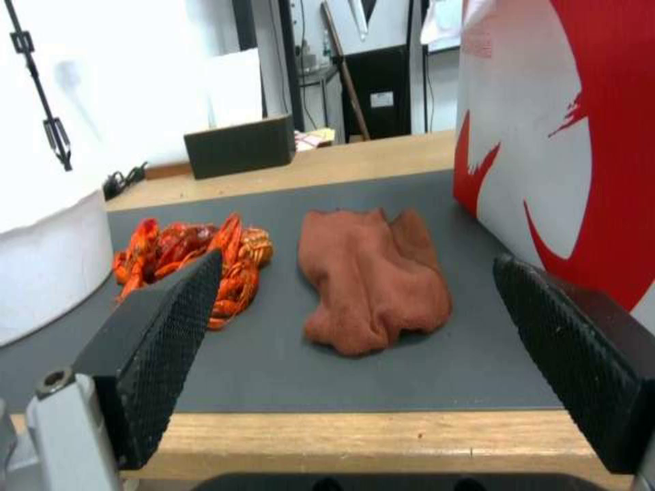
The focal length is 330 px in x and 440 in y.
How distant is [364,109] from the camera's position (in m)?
2.640

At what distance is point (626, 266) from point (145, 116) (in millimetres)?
925

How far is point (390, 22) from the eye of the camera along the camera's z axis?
2491 millimetres

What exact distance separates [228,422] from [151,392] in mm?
167

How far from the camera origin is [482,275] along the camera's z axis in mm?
318

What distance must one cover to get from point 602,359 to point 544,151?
0.225 meters

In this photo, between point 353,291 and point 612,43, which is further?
point 353,291

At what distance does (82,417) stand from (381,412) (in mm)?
185

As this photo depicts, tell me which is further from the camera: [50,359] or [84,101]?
[84,101]

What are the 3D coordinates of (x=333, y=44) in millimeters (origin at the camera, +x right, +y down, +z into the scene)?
(48, -1134, 2481)

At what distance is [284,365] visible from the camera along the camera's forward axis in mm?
266

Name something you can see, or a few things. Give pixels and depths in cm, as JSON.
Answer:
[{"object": "white container", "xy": [48, 251], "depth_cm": 35.6}, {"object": "rust-red towel", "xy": [371, 275], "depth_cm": 28.9}]

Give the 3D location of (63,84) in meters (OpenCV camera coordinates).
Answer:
(-0.670, -0.309, 0.842)

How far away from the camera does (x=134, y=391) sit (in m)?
0.073

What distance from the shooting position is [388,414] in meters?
0.216

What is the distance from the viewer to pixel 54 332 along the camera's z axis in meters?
0.354

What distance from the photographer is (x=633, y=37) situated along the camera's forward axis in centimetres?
18.3

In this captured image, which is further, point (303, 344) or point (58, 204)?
point (58, 204)
